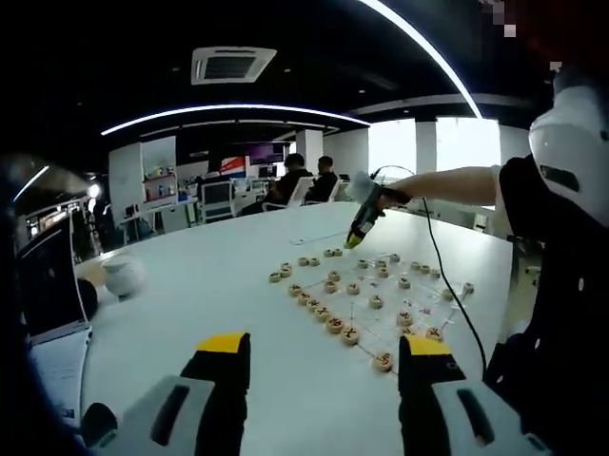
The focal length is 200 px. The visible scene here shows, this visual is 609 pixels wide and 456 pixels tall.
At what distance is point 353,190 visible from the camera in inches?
18.07

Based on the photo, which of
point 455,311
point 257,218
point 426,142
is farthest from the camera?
point 426,142

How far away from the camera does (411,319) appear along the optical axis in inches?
10.75

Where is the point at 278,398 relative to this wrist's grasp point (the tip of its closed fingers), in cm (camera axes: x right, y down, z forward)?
(-4.3, 11.9, 4.7)

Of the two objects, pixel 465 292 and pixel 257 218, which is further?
pixel 257 218

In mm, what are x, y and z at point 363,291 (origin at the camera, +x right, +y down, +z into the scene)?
(84, 88, 375)

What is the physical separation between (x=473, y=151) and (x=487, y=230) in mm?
2666

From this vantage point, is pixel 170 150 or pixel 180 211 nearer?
pixel 180 211

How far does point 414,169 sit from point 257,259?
16.260 ft

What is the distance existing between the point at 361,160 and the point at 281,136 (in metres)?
2.975

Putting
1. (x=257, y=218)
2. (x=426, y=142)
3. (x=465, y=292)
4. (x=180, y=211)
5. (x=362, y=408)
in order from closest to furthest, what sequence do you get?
(x=362, y=408)
(x=465, y=292)
(x=257, y=218)
(x=180, y=211)
(x=426, y=142)

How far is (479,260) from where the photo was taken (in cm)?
45.6

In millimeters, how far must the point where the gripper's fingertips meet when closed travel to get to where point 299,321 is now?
191

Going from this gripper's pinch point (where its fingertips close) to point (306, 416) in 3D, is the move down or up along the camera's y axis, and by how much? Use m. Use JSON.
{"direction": "down", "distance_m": 0.127}

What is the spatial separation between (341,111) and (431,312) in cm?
540.1

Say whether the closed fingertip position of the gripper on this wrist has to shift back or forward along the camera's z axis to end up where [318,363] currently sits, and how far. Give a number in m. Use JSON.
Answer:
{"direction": "forward", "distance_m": 0.098}

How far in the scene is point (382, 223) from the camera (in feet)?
2.735

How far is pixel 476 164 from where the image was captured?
10.129 ft

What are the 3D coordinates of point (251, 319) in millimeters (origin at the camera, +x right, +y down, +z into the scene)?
(-112, 122, 301)

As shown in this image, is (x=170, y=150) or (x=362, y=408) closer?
(x=362, y=408)

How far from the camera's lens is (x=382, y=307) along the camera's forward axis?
12.77 inches

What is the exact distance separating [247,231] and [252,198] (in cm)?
245.2

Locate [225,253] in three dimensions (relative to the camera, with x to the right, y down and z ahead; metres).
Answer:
(-0.294, 0.024, 0.574)

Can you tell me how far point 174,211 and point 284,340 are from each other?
318.4 cm

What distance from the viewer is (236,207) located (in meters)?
2.826

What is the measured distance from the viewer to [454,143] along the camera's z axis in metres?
3.338

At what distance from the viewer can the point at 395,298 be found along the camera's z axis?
344mm
